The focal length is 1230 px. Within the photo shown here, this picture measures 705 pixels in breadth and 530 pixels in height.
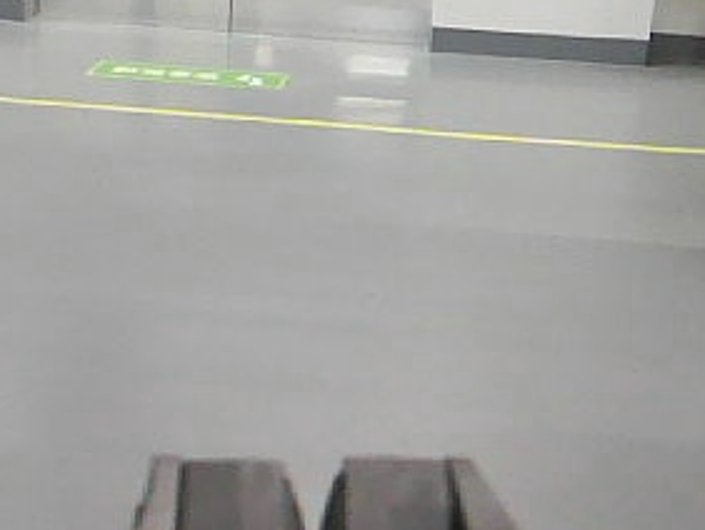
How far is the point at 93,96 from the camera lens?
14.262 ft

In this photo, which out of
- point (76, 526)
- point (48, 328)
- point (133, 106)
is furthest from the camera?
point (133, 106)

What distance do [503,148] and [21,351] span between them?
6.446ft

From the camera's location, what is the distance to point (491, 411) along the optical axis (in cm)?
223.1

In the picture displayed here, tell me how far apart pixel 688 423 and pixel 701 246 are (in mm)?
979

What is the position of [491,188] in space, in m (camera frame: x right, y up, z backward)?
(0.393, 0.216, -3.468)

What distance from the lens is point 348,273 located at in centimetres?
280.9

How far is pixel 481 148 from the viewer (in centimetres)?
385.4

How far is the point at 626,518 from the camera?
1932 mm

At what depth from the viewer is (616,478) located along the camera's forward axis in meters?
2.040

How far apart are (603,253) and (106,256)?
3.930ft

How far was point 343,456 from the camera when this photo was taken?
2.053m

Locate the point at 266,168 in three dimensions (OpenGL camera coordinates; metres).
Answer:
(-0.247, 0.279, -3.530)

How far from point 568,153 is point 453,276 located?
1192mm

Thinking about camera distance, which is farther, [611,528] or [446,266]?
[446,266]

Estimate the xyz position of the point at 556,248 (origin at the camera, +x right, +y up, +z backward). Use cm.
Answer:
(50.3, 4.1, -303.8)

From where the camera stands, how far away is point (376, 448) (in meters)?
2.078

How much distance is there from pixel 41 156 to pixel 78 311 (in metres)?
1.162

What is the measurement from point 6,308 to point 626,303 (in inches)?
52.36

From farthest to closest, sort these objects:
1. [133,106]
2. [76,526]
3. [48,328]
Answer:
[133,106], [48,328], [76,526]

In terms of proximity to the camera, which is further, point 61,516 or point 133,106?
point 133,106

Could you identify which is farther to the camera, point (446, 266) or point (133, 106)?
point (133, 106)

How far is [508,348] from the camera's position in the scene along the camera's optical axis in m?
2.477
